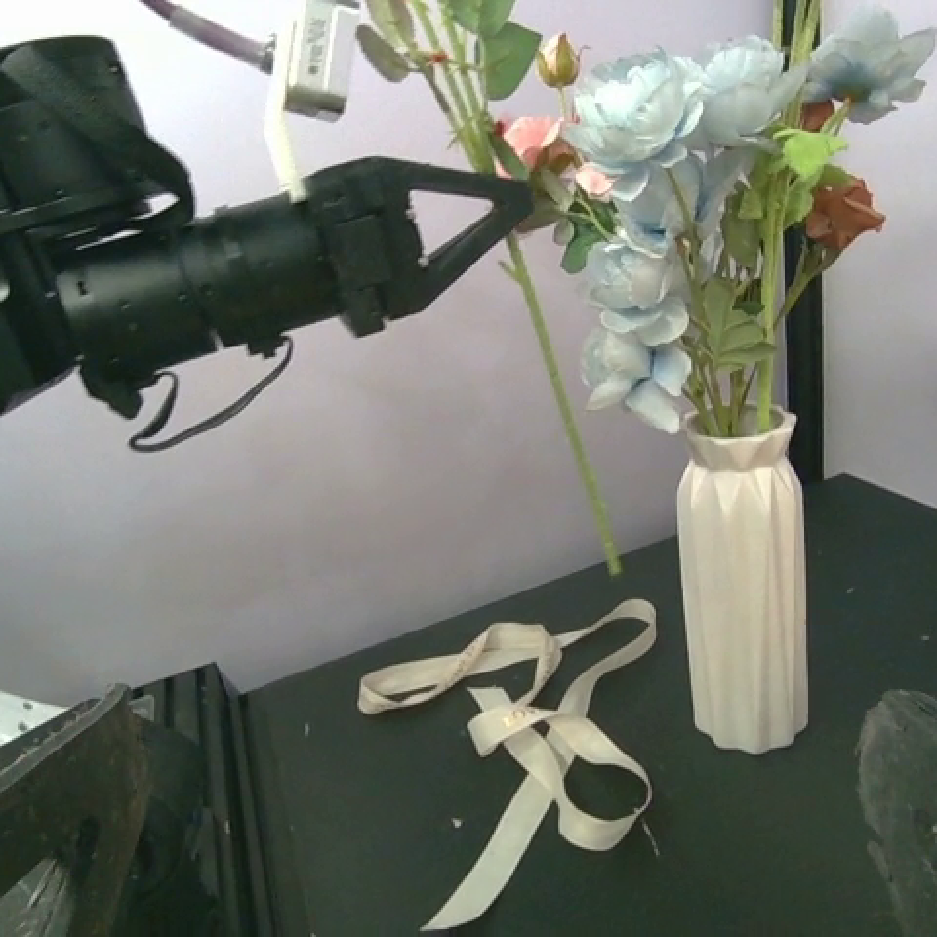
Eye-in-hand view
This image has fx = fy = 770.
Sorting the image centre and the vase @ (742, 586) by x ascending, which comes first, the centre or the object? -> the centre
A horizontal line sweeps down the photo from the top edge. Which of the vase @ (742, 586) or the blue blooms @ (645, 293) does it touch first? -> the blue blooms
